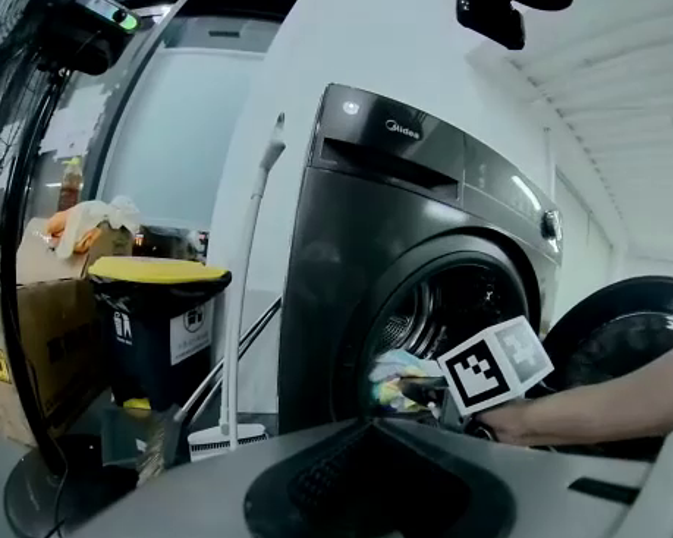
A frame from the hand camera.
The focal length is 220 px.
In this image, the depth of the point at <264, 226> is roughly 95 cm.
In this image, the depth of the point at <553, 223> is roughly 33 cm.
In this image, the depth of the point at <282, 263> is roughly 91 cm.
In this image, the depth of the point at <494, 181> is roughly 29 cm.
